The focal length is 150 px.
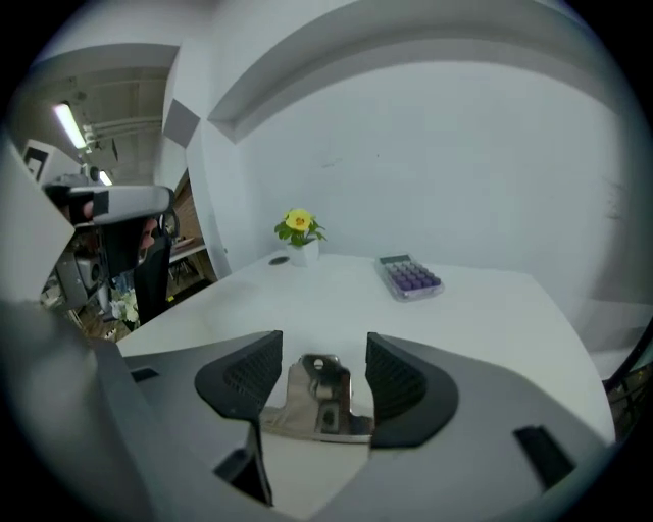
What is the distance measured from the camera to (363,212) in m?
0.50

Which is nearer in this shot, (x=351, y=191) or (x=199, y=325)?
(x=199, y=325)

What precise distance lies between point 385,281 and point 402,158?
356mm

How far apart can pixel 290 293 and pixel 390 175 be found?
0.43m

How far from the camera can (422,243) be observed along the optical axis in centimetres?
43.9

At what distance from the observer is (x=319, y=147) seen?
47.9 centimetres

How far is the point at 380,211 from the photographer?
472 mm

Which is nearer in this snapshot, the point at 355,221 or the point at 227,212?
the point at 355,221

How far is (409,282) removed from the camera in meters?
0.25

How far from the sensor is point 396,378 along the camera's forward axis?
6.0 centimetres

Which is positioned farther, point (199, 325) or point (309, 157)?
point (309, 157)

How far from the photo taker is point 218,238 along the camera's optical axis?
0.75m

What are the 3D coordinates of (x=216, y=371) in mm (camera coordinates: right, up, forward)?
(-38, -38, 38)

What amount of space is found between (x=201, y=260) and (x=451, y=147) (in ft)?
8.05

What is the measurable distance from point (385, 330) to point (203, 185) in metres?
1.01

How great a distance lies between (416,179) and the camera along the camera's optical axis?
0.38 meters

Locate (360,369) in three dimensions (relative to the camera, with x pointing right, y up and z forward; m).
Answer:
(0.037, -0.129, 0.153)
